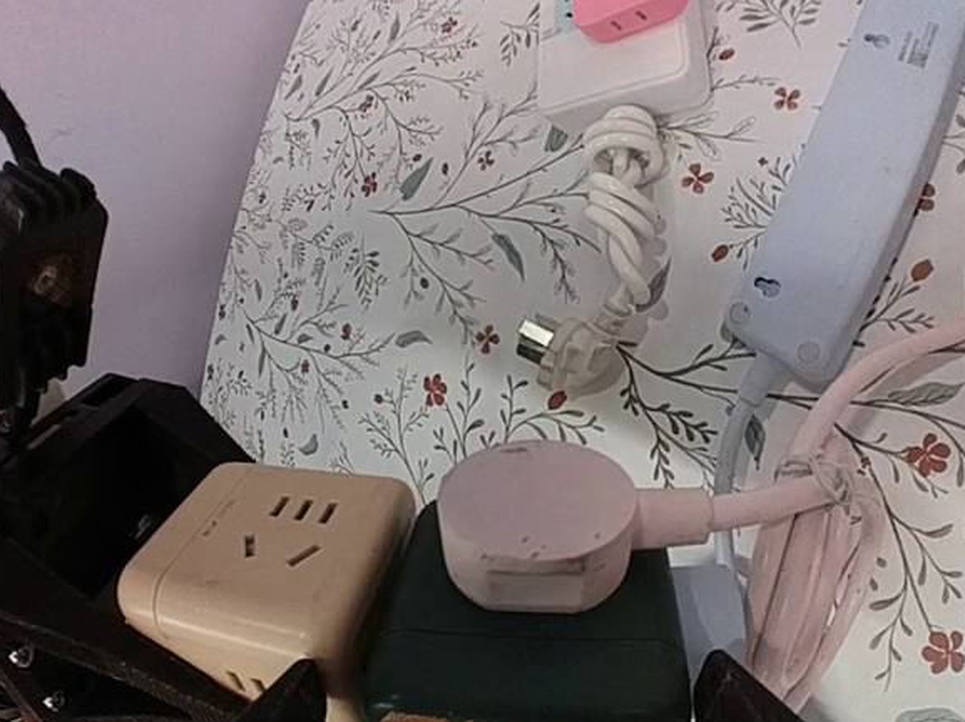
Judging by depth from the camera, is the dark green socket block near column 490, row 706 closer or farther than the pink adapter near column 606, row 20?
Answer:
closer
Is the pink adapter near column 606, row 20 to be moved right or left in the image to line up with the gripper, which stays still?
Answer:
left
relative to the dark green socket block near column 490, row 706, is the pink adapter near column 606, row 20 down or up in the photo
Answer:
up
